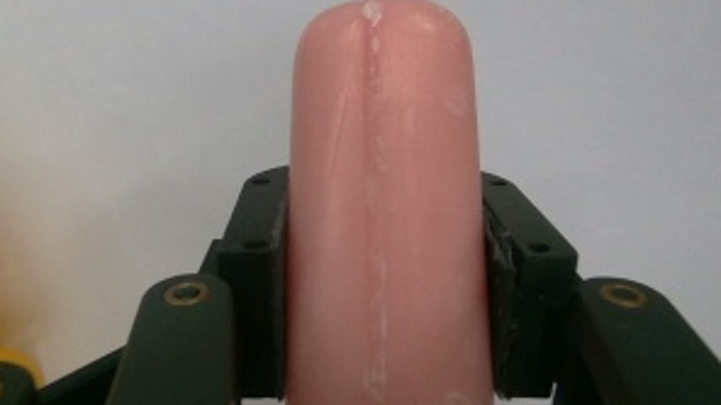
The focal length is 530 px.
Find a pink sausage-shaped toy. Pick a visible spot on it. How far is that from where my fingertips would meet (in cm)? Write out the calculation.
Where the fingertips would meet: at (364, 201), depth ≈ 10.8 cm
Pink sausage-shaped toy: at (388, 359), depth ≈ 7.5 cm
Ahead = object depth − fingertip depth = 7.5 − 10.8 = -3.3 cm
Right of the fingertips ≈ 0.2 cm
Down from the fingertips ≈ 2.4 cm
Total distance = √(ahead² + right² + down²) = √((-3.3)² + 0.2² + 2.4²) = 4.1 cm
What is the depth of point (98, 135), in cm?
20.3
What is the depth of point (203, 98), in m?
0.208
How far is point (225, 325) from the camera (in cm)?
7.0
